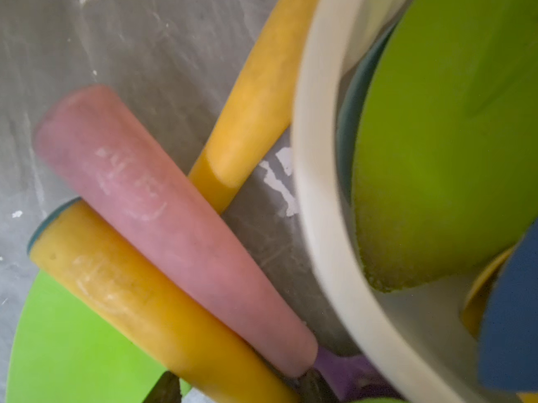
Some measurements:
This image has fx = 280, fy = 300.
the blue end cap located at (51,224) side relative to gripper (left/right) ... Left.
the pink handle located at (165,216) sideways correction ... Left by 0.7 in.
